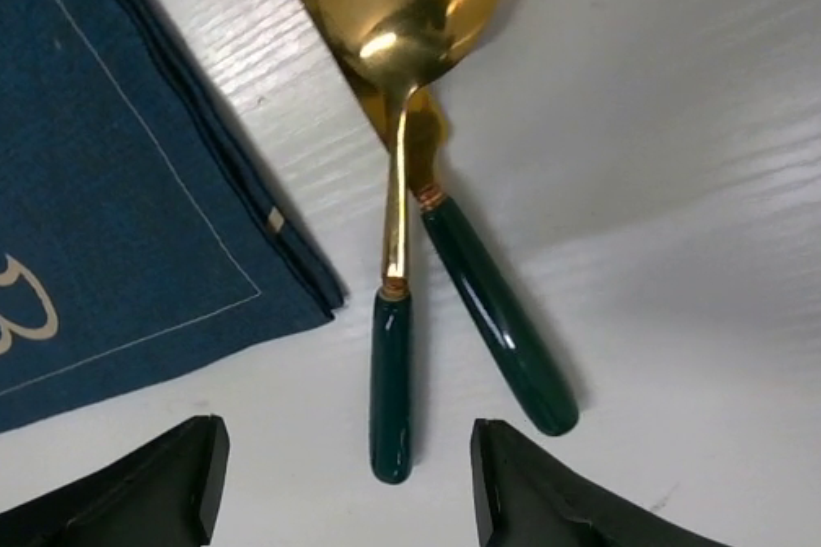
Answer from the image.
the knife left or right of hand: right
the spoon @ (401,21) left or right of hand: right
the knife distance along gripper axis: 3.2 centimetres
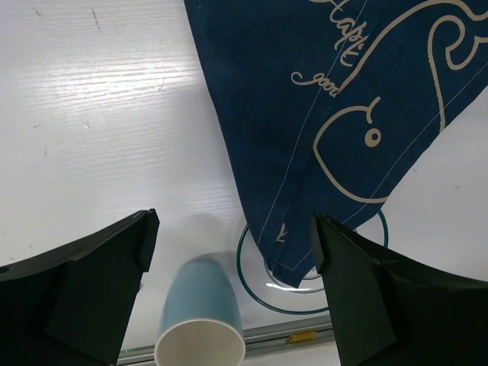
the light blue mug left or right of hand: left
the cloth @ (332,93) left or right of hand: right
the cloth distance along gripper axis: 17.6 centimetres
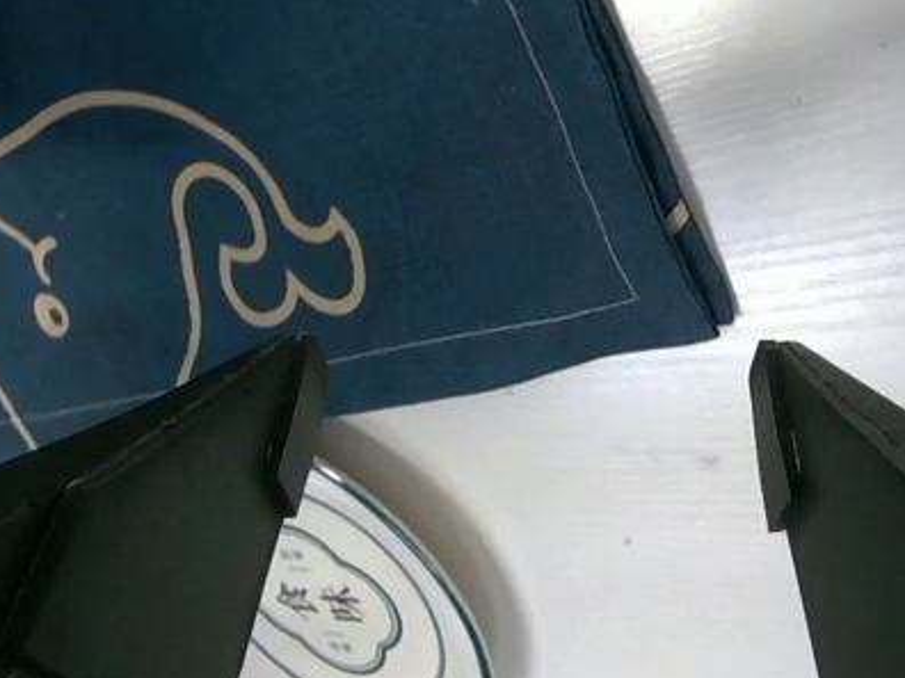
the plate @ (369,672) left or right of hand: left
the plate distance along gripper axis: 2.1 centimetres
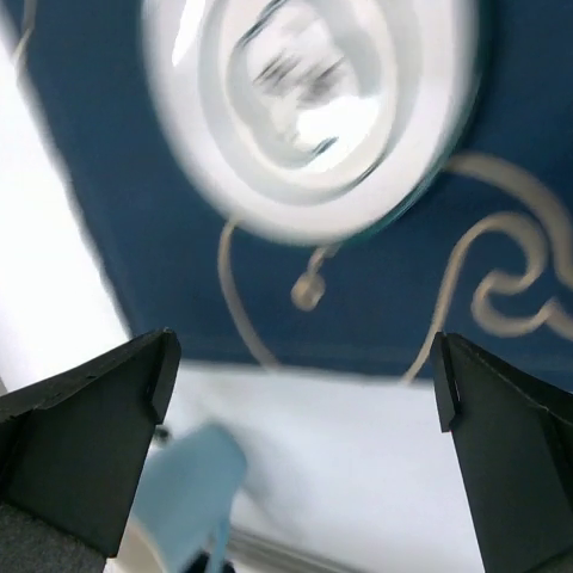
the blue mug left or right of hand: left
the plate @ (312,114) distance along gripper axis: 13.4 centimetres
